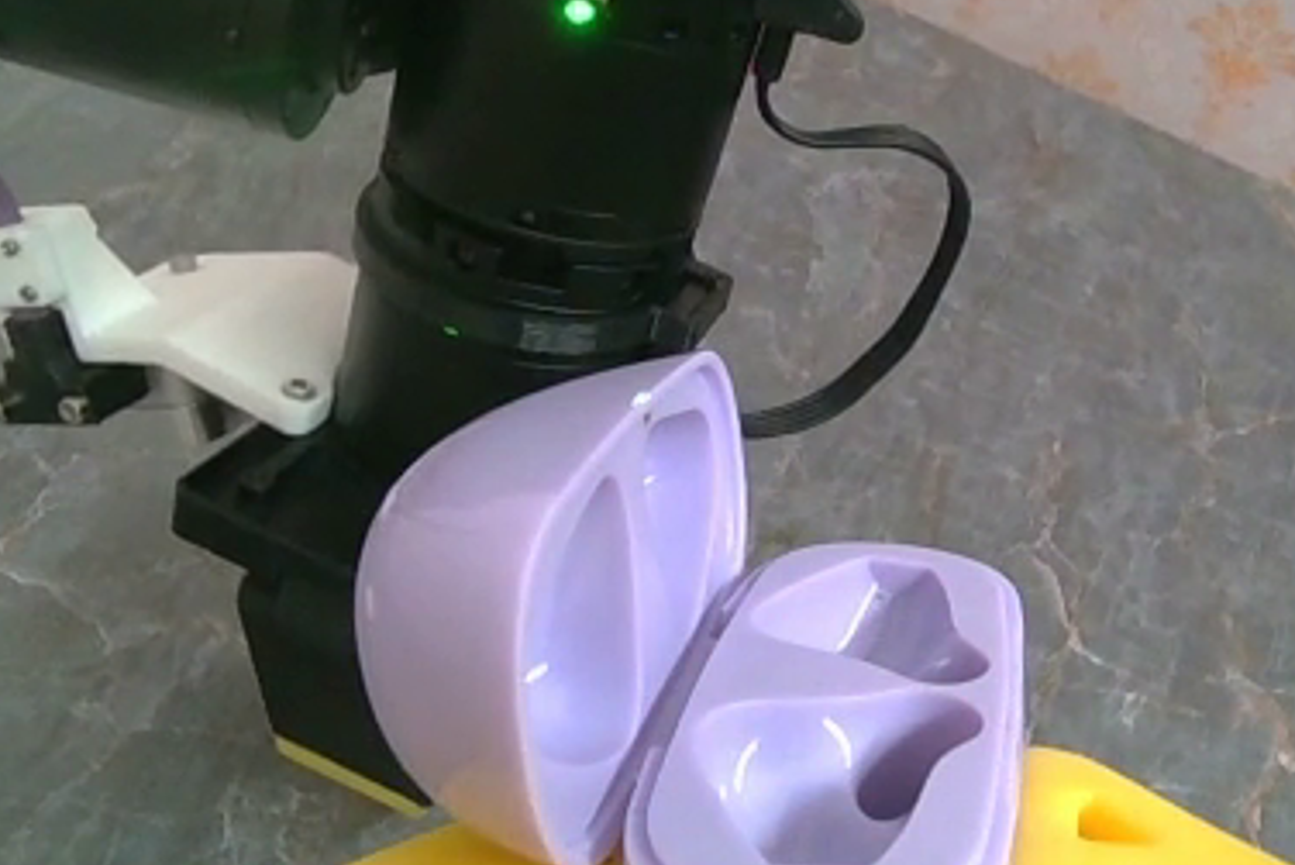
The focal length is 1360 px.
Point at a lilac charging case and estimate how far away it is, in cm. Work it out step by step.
Position in the image: (817, 787)
Opposite edges: (401, 758), (1017, 758)
Size in pixels = 1017 - 401 = 616 px
True size ~ 3.3 cm
Depth = focal length * true size / size in pixels = 1360 * 3.3 / 616 = 7.3 cm
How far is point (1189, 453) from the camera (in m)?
0.476
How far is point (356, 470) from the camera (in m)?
0.244
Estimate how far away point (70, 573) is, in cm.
33.6
